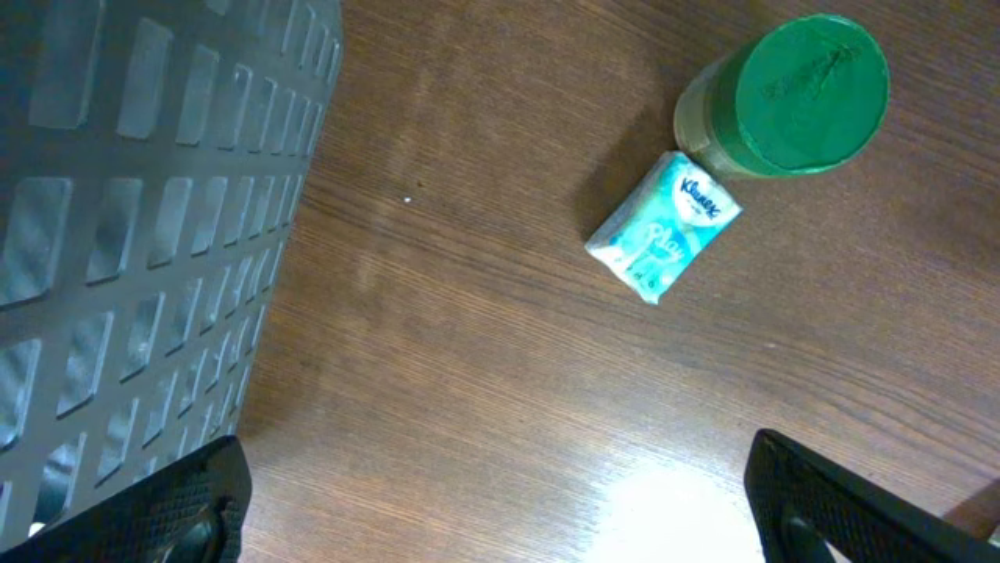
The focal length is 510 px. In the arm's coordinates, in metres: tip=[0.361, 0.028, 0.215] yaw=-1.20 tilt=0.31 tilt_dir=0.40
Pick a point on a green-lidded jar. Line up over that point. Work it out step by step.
Green-lidded jar: pixel (778, 114)
Spot straight below the gripper: (501, 283)
Error right in the picture ≈ 0.118 m
Error up in the picture ≈ 0.088 m
Picture right, in the arm's axes = (cos(yaw), sin(yaw)) = (cos(-1.20), sin(-1.20)) = (0.362, -0.932)
Picture up, in the arm's axes = (-sin(yaw), cos(yaw)) = (0.932, 0.362)
Move = error right × picture right + error up × picture up = 0.118 × (0.362, -0.932) + 0.088 × (0.932, 0.362) = (0.125, -0.078) m
New position = tip + move = (0.361, 0.028) + (0.125, -0.078) = (0.486, -0.050) m
Length of the move = √(0.125² + (-0.078)²) = 0.147 m
Lined up already (within 0.02 m)? 0.147 ≥ 0.02, so no
